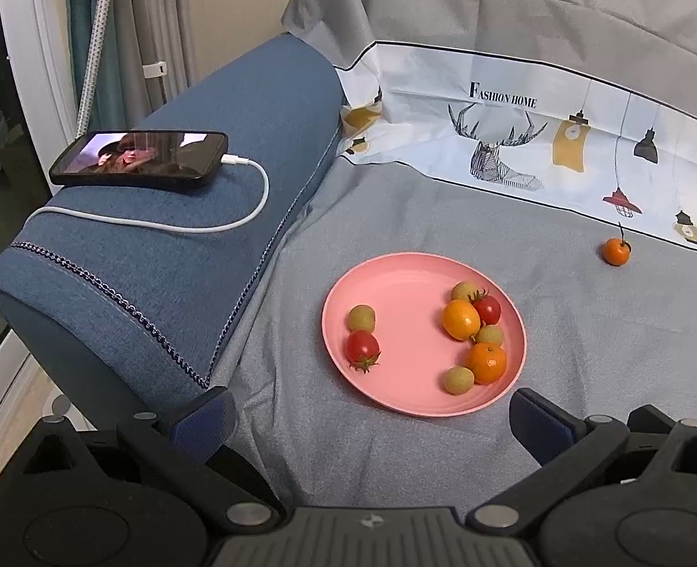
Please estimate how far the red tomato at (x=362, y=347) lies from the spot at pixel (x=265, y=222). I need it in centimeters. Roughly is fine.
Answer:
16 cm.
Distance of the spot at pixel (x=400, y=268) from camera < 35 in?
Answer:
Yes.
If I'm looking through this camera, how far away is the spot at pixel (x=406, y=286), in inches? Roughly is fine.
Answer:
18 in.
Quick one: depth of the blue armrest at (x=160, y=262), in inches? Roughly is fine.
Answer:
11 in.
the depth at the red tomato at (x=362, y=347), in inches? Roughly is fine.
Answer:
15 in.
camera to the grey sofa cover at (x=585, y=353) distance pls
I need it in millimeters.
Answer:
391 mm.
